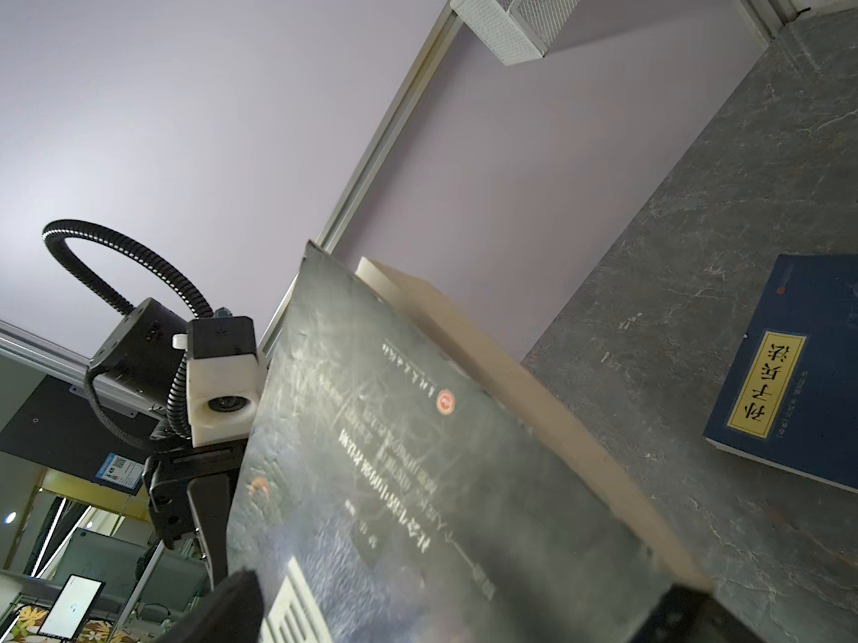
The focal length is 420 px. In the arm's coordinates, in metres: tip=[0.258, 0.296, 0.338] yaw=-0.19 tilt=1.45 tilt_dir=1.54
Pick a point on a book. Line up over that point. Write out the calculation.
Book: at (852, 340)
Going straight down, the gripper lands: below the image
Offset right in the image ≈ 0.117 m
Offset up in the image ≈ 0.220 m
Image right, in the arm's axes = (cos(yaw), sin(yaw)) = (cos(-0.19), sin(-0.19)) = (0.982, -0.189)
Image up, in the arm's axes = (-sin(yaw), cos(yaw)) = (0.189, 0.982)
Move = offset right × image right + offset up × image up = 0.117 × (0.982, -0.189) + 0.220 × (0.189, 0.982) = (0.156, 0.194) m
Goal = tip + move = (0.258, 0.296) + (0.156, 0.194) = (0.414, 0.490) m
Length of the move = √(0.156² + 0.194²) = 0.249 m
Lined up already (within 0.02 m)? 0.249 ≥ 0.02, so no
